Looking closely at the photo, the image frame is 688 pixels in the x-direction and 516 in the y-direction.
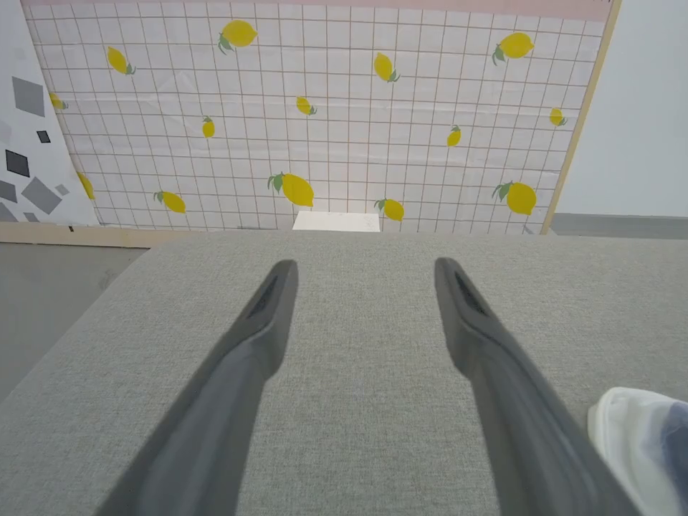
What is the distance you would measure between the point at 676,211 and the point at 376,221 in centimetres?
96.6

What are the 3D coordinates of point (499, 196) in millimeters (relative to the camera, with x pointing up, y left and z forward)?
(153, -383, 859)

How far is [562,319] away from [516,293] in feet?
0.137

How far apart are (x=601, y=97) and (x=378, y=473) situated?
3.535 feet

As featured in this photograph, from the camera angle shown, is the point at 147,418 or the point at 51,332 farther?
the point at 51,332

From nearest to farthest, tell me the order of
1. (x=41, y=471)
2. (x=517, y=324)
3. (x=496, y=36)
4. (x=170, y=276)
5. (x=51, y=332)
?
1. (x=41, y=471)
2. (x=517, y=324)
3. (x=170, y=276)
4. (x=496, y=36)
5. (x=51, y=332)

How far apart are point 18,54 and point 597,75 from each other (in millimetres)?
1233

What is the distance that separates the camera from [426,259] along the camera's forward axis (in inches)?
14.12

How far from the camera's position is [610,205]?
1032mm

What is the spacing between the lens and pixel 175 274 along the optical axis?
0.352 m

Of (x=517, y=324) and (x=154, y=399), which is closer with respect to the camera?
(x=154, y=399)

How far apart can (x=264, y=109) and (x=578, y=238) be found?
0.657 metres

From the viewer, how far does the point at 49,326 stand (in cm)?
75.6

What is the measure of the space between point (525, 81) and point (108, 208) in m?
1.052

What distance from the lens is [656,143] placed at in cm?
92.5

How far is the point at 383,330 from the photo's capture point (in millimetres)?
272

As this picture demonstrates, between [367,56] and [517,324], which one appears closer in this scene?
[517,324]

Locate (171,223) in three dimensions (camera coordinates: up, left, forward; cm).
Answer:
(9.2, 46.0, 93.8)

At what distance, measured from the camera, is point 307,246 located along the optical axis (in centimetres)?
38.4

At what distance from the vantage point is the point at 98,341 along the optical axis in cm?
28.0

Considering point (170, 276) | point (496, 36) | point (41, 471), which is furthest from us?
point (496, 36)

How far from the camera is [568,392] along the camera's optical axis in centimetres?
22.2

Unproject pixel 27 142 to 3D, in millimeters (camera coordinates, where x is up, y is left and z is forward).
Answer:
(277, 764, 824)
